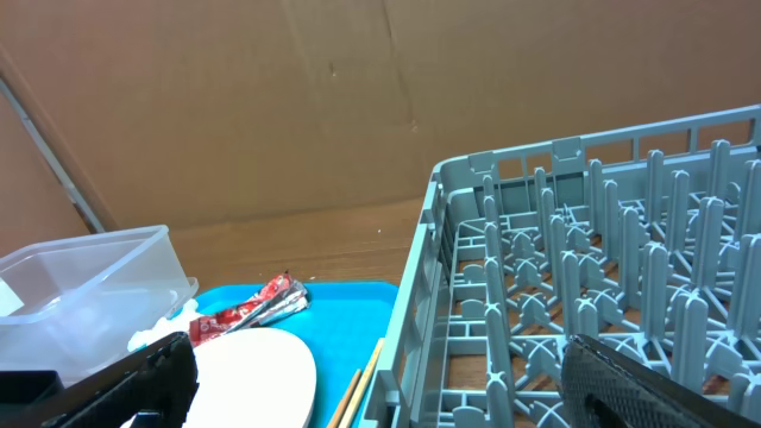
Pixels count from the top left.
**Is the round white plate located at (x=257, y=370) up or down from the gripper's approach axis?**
down

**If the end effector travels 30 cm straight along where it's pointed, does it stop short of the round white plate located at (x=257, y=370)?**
No

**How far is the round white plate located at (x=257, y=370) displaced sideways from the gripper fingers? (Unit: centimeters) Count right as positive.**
-11.3

